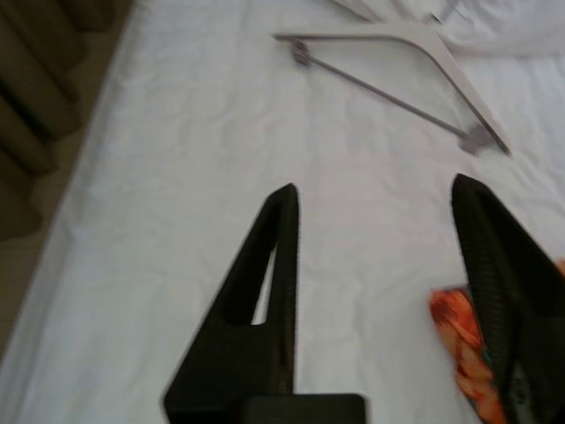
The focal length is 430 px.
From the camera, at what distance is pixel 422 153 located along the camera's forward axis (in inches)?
25.12

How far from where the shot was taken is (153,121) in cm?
69.0

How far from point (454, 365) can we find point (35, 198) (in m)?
1.278

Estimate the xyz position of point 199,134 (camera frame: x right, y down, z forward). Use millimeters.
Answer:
(-124, -119, 674)

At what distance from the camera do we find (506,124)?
0.649m

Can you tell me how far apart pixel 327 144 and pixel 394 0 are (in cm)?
28.5

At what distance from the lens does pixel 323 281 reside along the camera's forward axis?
550 millimetres

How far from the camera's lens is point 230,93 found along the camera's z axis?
28.01 inches

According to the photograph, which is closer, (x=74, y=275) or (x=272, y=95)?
(x=74, y=275)

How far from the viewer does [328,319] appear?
526 mm

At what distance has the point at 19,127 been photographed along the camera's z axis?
1.237 meters

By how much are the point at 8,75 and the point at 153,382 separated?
3.499ft

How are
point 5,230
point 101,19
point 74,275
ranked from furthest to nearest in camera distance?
point 101,19 → point 5,230 → point 74,275

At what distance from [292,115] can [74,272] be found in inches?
14.91

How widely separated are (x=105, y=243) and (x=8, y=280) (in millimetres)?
827

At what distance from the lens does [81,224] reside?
616 mm

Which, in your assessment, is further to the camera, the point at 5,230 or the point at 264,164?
the point at 5,230

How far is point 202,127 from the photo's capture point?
0.681 m

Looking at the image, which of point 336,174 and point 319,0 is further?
point 319,0

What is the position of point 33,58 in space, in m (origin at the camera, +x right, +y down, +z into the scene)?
(-0.690, -0.433, 1.290)

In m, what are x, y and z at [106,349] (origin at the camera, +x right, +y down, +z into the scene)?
(-0.201, 0.160, 0.520)

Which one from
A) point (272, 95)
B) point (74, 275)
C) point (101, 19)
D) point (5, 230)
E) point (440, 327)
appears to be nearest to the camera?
point (440, 327)

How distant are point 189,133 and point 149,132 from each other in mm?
59
